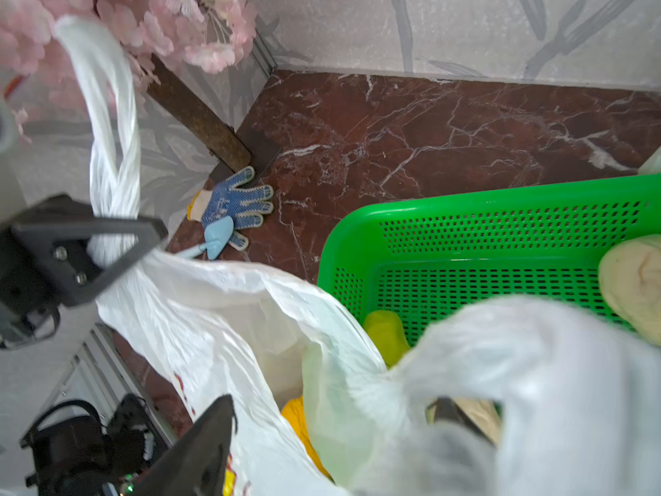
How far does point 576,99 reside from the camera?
382mm

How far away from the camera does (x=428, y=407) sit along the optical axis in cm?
10.4

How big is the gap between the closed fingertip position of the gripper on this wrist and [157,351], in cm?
18.2

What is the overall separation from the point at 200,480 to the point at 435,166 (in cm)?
44.6

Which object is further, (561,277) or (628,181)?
(561,277)

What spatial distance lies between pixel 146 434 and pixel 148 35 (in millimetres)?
552

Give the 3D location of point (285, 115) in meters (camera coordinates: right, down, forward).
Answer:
(-0.101, -0.275, 0.625)

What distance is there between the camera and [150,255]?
0.22 metres

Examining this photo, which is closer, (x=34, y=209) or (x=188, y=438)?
(x=188, y=438)

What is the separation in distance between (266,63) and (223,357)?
74.4cm

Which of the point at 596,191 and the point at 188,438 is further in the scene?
the point at 596,191

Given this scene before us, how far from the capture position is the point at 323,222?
0.48 metres

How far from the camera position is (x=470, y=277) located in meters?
0.35

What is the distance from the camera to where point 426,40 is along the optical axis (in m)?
0.48

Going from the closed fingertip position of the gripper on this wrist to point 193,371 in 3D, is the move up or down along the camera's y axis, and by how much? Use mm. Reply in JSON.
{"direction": "down", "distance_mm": 31}

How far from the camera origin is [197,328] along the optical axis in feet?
0.66

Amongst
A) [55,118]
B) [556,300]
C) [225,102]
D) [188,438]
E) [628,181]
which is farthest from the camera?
[225,102]

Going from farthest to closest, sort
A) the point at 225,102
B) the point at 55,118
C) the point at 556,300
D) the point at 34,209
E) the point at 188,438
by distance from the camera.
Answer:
the point at 225,102 > the point at 55,118 > the point at 556,300 > the point at 34,209 > the point at 188,438

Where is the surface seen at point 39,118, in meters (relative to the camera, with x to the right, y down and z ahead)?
(-0.490, -0.204, 0.469)

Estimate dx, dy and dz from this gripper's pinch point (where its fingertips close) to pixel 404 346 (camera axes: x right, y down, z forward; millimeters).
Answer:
(84, 54, 224)

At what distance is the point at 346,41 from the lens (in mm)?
563

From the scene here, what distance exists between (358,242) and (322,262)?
0.187 ft

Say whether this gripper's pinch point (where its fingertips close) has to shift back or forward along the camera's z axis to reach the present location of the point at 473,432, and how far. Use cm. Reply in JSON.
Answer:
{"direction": "back", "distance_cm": 2.0}

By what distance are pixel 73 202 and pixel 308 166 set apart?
1.259 ft

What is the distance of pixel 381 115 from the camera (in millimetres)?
512

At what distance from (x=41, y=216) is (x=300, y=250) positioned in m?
0.33

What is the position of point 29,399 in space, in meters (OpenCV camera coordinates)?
(-0.643, 0.302, 0.593)
